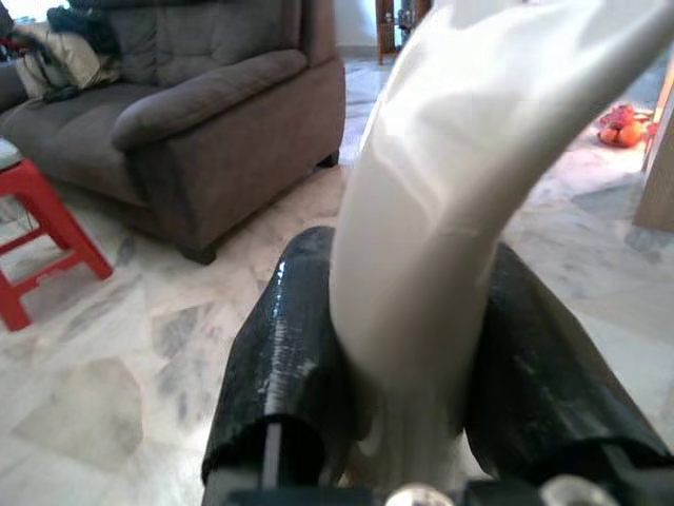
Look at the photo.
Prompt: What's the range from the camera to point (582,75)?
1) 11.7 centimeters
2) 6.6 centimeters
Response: 2

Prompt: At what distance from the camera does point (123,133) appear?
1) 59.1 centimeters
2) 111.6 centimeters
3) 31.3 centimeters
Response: 2

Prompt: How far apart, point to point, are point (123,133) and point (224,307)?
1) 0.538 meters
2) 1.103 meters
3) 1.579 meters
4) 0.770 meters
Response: 1

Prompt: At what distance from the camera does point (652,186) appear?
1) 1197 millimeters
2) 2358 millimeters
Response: 1

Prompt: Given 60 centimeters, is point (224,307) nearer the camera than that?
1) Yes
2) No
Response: 2

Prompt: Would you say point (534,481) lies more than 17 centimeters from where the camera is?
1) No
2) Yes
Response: 1

